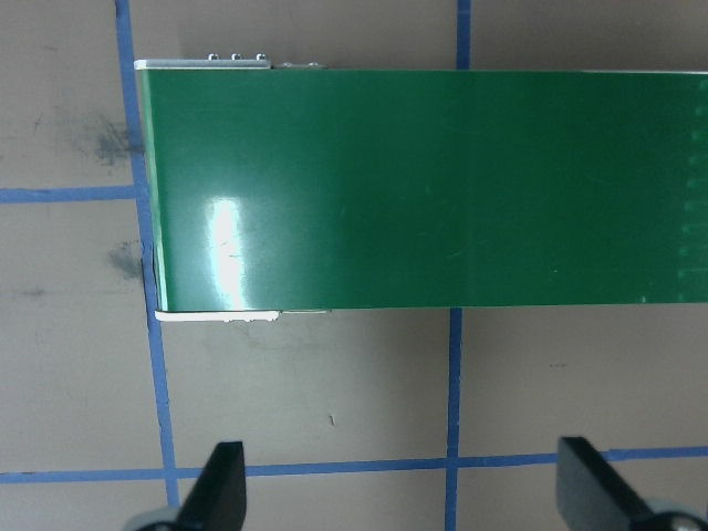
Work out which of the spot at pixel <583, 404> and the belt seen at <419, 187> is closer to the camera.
the belt seen at <419, 187>

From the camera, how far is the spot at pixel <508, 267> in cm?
34.1cm

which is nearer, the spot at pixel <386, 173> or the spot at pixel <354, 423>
the spot at pixel <386, 173>

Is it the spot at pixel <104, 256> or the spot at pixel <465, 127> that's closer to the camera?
the spot at pixel <465, 127>

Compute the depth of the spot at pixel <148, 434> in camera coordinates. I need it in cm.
42.8cm

